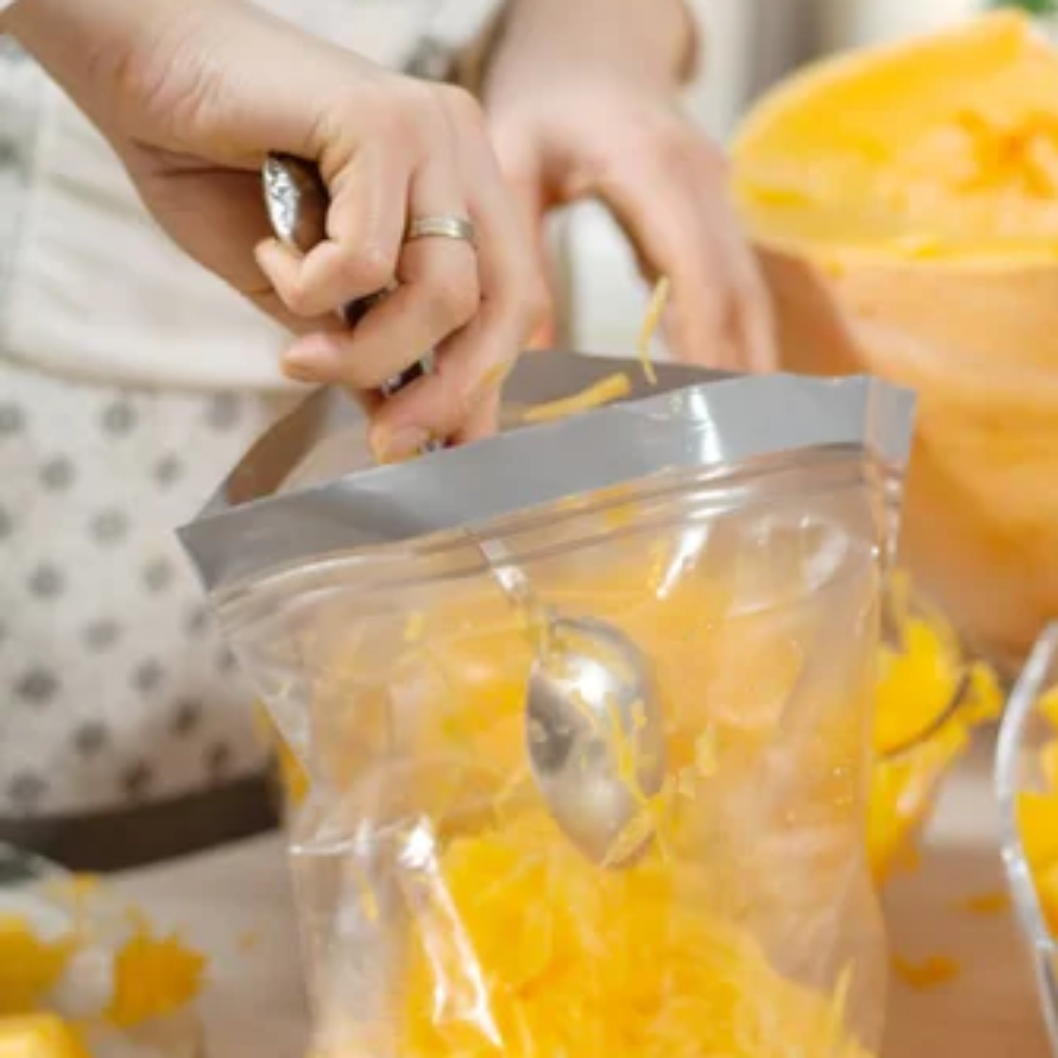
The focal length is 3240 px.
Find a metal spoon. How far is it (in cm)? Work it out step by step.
Pixel: (566, 649)
Edges: (282, 156), (642, 844)
Size in pixels = sqrt((642 - 282)^2 + (844 - 156)^2) = 776 px
Real size ≈ 17.7 cm
Depth = focal length * real size / size in pixels = 3240 * 17.7 / 776 = 73.9 cm
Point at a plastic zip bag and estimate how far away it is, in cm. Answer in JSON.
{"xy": [491, 926], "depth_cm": 73.6}
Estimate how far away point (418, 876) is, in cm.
74.0
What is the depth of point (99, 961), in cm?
89.4
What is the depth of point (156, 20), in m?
0.760
